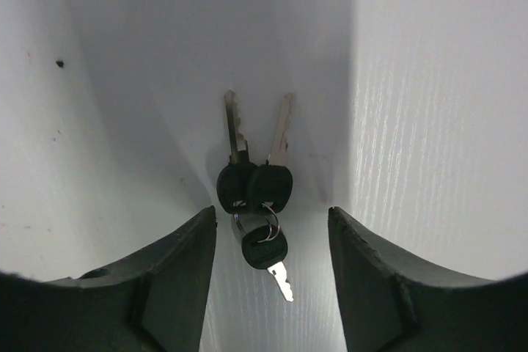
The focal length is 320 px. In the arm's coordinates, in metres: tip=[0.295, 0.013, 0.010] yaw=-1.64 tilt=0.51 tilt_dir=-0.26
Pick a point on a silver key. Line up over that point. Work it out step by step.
Silver key: pixel (277, 270)
Where the gripper would land: (271, 211)
Offset right in the image ≈ 0.004 m
Offset up in the image ≈ -0.040 m
Image right, in the arm's axes = (cos(yaw), sin(yaw)) = (cos(-1.64), sin(-1.64)) = (-0.069, -0.998)
Image up, in the arm's axes = (-sin(yaw), cos(yaw)) = (0.998, -0.069)
Move = offset right · image right + offset up · image up = 0.004 · (-0.069, -0.998) + (-0.040) · (0.998, -0.069) = (-0.040, -0.001) m
New position = tip + move = (0.295, 0.013) + (-0.040, -0.001) = (0.255, 0.012) m
Length of the move = √((-0.040)² + (-0.001)²) = 0.040 m
Lined up before moving (within 0.02 m)? 0.040 ≥ 0.02, so no
